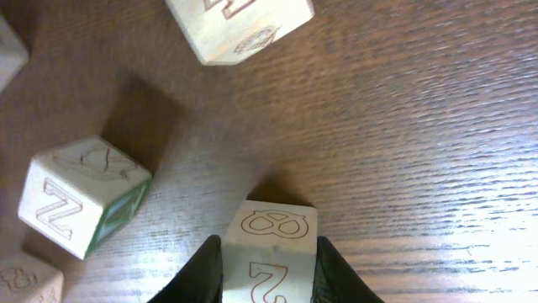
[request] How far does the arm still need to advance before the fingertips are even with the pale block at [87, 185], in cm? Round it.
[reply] About 1 centimetre.
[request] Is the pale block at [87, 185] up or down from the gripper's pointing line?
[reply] Move up.
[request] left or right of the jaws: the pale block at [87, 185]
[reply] Left!
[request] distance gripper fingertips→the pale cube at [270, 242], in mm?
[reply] Roughly 13 millimetres.
